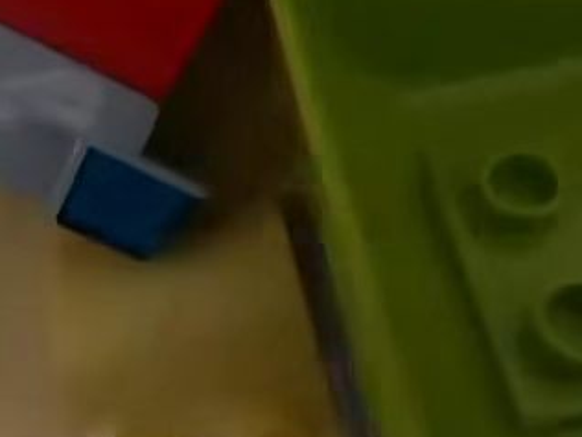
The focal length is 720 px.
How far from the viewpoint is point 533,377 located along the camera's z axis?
0.077m

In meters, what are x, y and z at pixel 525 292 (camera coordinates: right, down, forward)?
(0.025, 0.008, 0.080)

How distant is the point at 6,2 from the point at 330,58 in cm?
3.5

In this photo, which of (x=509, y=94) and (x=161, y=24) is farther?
(x=509, y=94)

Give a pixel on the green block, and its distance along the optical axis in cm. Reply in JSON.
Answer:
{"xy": [575, 216], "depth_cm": 8.4}

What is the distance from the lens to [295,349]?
0.093 m

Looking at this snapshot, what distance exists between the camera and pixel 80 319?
90 mm

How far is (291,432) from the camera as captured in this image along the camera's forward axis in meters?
0.090

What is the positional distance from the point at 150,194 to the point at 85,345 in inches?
0.85

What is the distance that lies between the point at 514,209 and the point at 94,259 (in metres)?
0.054

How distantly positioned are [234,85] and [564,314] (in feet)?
0.156

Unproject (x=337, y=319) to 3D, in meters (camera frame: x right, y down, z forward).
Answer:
(0.006, 0.013, 0.096)

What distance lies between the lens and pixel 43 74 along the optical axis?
0.075m

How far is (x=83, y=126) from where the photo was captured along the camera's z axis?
7.8cm

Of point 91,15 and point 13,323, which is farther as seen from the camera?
point 13,323

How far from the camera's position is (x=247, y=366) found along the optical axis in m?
0.091

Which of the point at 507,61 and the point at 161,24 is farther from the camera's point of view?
the point at 507,61

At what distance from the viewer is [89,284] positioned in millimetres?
94
